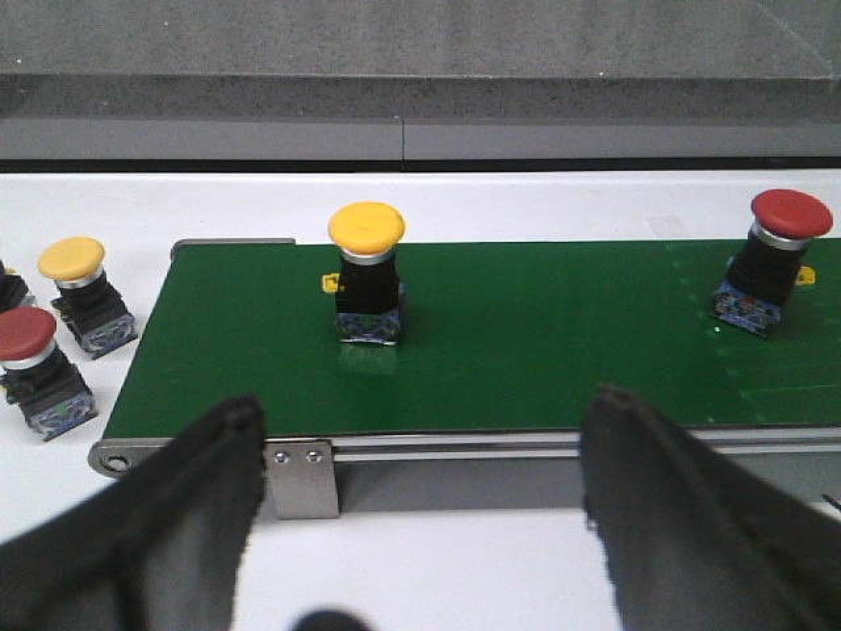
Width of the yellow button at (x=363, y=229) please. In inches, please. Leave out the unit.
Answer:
1.5
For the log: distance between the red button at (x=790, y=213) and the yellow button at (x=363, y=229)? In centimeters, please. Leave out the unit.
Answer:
22.0
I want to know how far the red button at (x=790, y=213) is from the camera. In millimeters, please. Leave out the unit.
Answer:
336
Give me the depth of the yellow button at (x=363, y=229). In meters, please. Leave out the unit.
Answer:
0.317
